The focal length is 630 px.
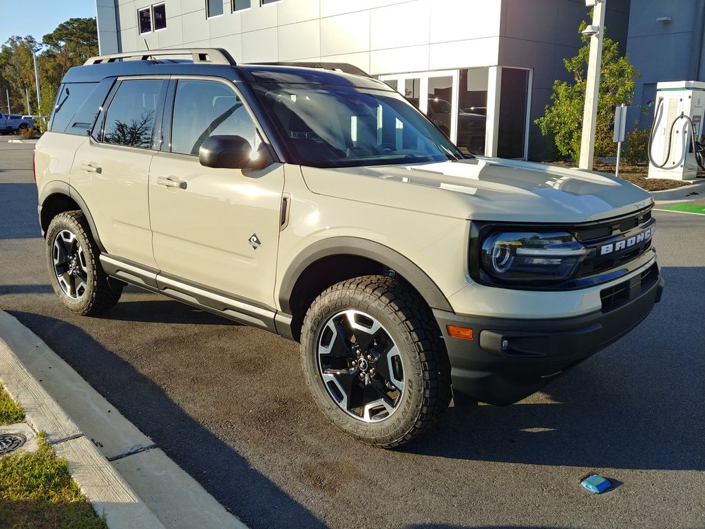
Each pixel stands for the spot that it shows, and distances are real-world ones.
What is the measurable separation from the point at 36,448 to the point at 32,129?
148 ft

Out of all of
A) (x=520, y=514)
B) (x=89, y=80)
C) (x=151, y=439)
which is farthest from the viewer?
(x=89, y=80)

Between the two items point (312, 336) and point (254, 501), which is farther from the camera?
point (312, 336)

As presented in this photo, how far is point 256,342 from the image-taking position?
477 centimetres

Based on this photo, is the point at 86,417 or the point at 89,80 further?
the point at 89,80

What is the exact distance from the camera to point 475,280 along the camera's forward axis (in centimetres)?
279

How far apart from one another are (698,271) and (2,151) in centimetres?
3095

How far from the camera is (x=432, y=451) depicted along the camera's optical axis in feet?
10.7

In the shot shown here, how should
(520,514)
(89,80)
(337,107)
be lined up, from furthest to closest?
(89,80), (337,107), (520,514)

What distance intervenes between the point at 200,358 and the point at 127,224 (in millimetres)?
1093

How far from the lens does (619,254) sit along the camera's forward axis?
3.16 metres

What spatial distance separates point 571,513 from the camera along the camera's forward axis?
8.96 ft

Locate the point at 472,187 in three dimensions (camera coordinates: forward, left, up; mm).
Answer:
(3117, -598, 386)

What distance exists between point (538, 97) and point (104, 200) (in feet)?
53.1

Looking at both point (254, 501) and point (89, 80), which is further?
point (89, 80)

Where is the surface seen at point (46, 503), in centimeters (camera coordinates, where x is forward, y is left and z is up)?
(259, 127, -99)

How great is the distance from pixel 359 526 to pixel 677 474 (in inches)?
62.6

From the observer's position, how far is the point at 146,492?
277cm

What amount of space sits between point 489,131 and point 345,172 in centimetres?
1523

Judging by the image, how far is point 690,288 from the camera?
6102 mm

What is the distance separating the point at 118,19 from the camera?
33781 mm

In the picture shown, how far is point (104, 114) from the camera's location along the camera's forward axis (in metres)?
4.87

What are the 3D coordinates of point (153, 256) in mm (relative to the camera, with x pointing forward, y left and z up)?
(4359, 1388, 55)
